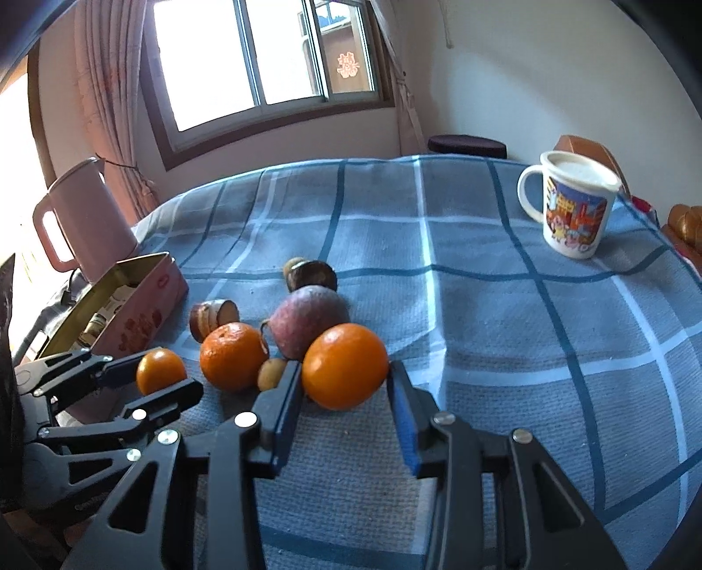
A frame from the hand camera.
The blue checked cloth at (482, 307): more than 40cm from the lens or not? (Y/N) N
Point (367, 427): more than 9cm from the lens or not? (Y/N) Y
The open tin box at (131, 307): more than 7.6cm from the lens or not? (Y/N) Y
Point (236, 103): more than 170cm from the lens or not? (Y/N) N
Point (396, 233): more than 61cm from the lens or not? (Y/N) N
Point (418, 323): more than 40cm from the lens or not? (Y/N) N
